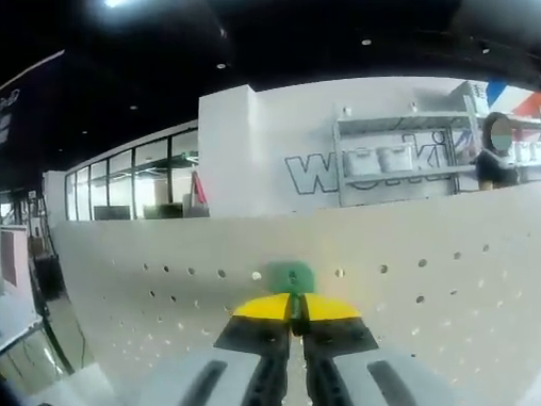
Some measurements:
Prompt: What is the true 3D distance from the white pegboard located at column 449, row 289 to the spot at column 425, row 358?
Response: 0.060 metres

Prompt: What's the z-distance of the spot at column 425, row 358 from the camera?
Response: 0.106 metres

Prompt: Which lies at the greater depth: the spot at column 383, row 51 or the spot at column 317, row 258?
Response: the spot at column 383, row 51

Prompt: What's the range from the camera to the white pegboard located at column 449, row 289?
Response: 0.103 metres

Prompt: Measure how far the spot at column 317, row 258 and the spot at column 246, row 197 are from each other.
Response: 2.449 metres

